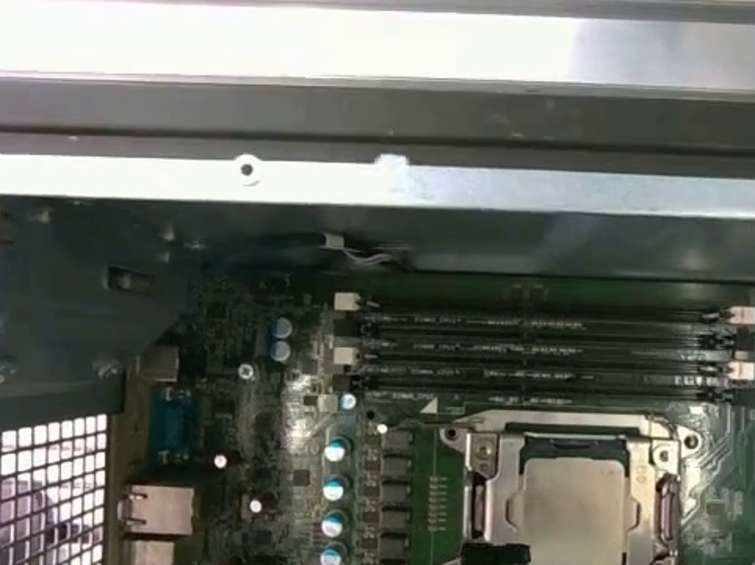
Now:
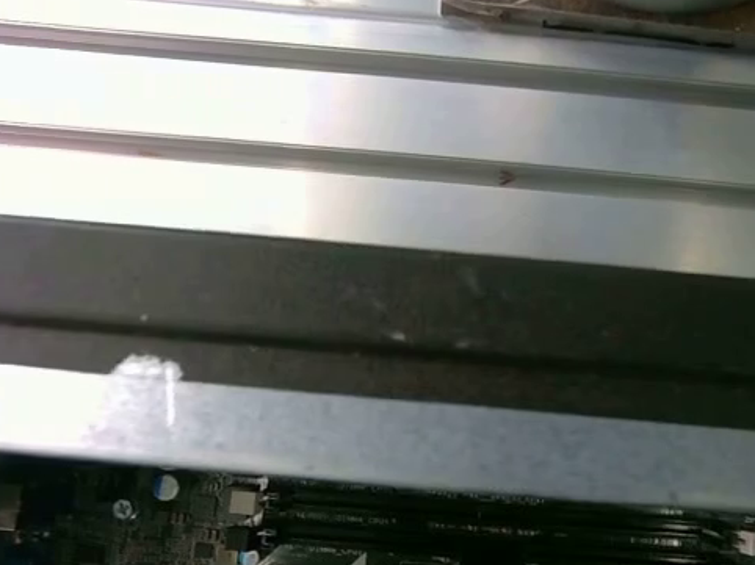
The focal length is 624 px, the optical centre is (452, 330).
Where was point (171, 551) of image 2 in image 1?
[285, 402]
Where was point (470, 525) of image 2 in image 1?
[517, 371]
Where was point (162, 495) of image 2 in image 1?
[278, 356]
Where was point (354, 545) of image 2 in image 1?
[428, 390]
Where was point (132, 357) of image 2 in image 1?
[382, 154]
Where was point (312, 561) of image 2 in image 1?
[395, 405]
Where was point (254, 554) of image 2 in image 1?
[352, 398]
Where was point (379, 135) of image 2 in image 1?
[424, 63]
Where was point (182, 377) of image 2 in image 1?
[409, 163]
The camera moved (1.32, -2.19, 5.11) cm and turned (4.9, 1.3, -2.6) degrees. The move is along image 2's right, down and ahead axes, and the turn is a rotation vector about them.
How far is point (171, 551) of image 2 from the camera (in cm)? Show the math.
Match in image 1: (285, 402)
Lens distortion: small
Without the rotation = (285, 402) rotated by (-4.9, -1.3, 2.6) degrees = (263, 449)
Disparity in y = 449 - 551 = -102 px
Pixels from centre = 449 - 330 = 119 px
Depth = (focal length · move down - pixels from centre · move ahead) / disparity = (624 · (-2.19) - 119 · 5.11) / (-102) = (-1366.56 - 608.09) / (-102) = -1974.65 / (-102) = 19.4 cm
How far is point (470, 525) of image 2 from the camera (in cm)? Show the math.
Match in image 1: (517, 371)
Lens distortion: small
Without the rotation = (517, 371) rotated by (-4.9, -1.3, 2.6) degrees = (500, 427)
Disparity in y = 427 - 525 = -98 px
Pixels from centre = 427 - 330 = 97 px
Depth = (focal length · move down - pixels from centre · move ahead) / disparity = (624 · (-2.19) - 97 · 5.11) / (-98) = (-1366.56 - 495.67) / (-98) = -1862.23 / (-98) = 19.0 cm
